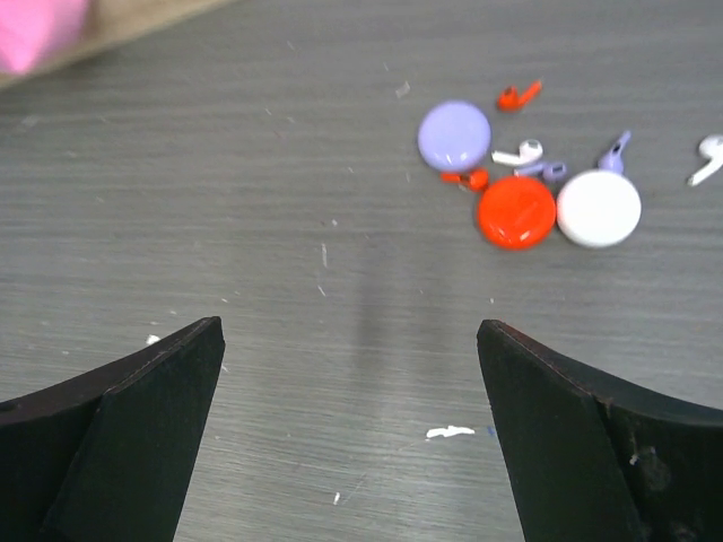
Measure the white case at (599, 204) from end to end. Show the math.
Actual size ≈ 5.0 cm
Opposite edges: (599, 169), (599, 247)
Size in pixels = 247 - 169 = 78 px
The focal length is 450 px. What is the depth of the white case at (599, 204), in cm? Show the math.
Distance = focal length * actual size / size in pixels = 450 * 5.0 / 78 = 28.8 cm
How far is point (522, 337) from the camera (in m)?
0.12
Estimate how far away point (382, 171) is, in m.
0.33
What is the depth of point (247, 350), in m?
0.33
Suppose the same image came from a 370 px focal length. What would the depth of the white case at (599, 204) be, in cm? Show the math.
Distance = focal length * actual size / size in pixels = 370 * 5.0 / 78 = 23.7 cm
